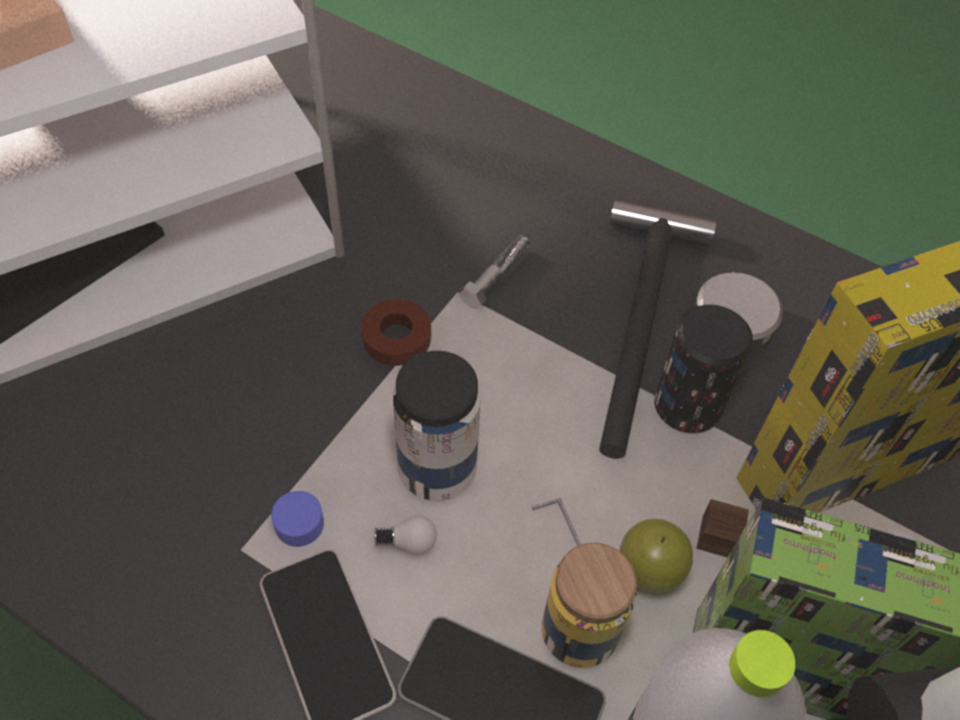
Looking through the camera, the spot at pixel 266,17 is about thirty-three inches away.
Looking through the camera, the bulb at pixel 409,535 is about thirty-three inches away.
Looking through the camera, the spot at pixel 794,342 is about forty inches away.
Looking through the camera, the cylinder at pixel 297,518 is about thirty-four inches away.
Looking through the camera, the jar at pixel 437,424 is about thirty-one inches away.
Looking through the camera, the block at pixel 721,527 is about thirty-four inches away.
